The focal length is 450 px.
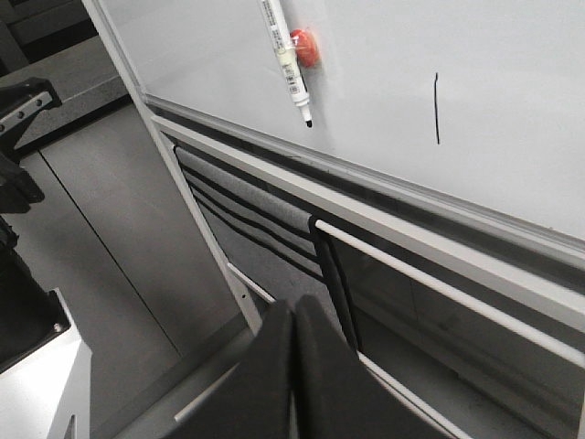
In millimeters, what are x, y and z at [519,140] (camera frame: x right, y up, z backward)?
(123, 38, -249)

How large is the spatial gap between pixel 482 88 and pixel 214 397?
9.18 inches

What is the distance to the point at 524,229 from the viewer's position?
277 mm

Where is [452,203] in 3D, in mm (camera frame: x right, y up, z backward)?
(110, 5, -317)

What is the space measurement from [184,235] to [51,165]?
35.5cm

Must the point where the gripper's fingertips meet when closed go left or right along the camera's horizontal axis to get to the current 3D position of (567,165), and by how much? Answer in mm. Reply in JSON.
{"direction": "right", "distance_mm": 140}

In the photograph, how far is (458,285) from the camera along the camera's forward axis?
37.9 centimetres

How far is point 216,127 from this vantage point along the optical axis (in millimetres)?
590

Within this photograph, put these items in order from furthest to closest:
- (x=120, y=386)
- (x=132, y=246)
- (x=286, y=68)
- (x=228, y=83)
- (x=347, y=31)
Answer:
(x=120, y=386) > (x=132, y=246) > (x=228, y=83) > (x=286, y=68) > (x=347, y=31)

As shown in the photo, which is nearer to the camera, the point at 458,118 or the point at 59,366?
the point at 458,118

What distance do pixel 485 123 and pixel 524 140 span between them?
23 mm

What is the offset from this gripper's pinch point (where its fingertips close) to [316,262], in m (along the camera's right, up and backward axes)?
(0.026, -0.038, -0.471)

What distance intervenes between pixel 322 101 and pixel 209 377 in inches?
45.43

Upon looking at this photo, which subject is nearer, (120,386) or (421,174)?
(421,174)

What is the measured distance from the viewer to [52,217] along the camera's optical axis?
91.8 cm

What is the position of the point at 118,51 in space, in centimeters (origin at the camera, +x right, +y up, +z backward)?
(-29.6, 26.3, -75.1)

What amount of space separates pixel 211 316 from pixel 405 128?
1.10 m

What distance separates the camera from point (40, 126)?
836mm

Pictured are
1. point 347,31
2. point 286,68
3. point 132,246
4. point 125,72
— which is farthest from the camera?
point 132,246

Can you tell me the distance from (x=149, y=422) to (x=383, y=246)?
1.12 meters

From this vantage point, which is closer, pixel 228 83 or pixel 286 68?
pixel 286 68

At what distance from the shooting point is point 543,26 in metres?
0.21

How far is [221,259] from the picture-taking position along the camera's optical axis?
1.01m

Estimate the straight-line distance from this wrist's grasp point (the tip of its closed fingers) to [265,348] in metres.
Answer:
0.03

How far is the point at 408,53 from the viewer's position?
27.6 centimetres

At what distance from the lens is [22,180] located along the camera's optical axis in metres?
0.22

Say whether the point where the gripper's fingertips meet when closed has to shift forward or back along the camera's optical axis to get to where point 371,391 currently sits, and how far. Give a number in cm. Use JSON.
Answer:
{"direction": "back", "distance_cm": 4.6}
